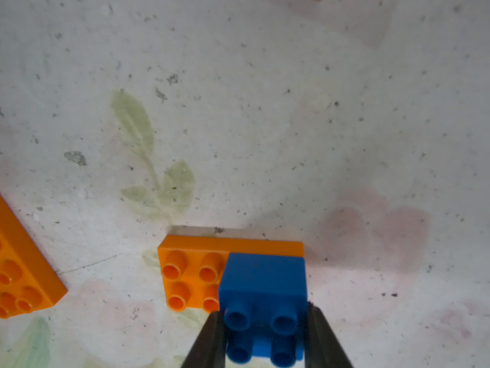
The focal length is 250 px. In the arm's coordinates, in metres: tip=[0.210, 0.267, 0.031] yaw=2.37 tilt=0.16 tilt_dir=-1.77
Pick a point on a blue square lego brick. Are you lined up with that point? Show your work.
Blue square lego brick: pixel (263, 290)
Going straight down, the gripper lands at: (263, 323)
Gap right in the image ≈ 0.000 m
Gap up in the image ≈ 0.017 m
Image right, in the arm's axes = (cos(yaw), sin(yaw)) = (cos(2.37), sin(2.37)) = (-0.717, 0.697)
Image up, in the arm's axes = (-sin(yaw), cos(yaw)) = (-0.697, -0.717)
Move = gap right × image right + gap up × image up = 0.000 × (-0.717, 0.697) + 0.017 × (-0.697, -0.717) = (-0.012, -0.012) m
New position = tip + move = (0.210, 0.267) + (-0.012, -0.012) = (0.198, 0.255) m
Distance to move = √((-0.012)² + (-0.012)²) = 0.017 m
Lined up (within 0.02 m)? 0.017 < 0.02, so yes
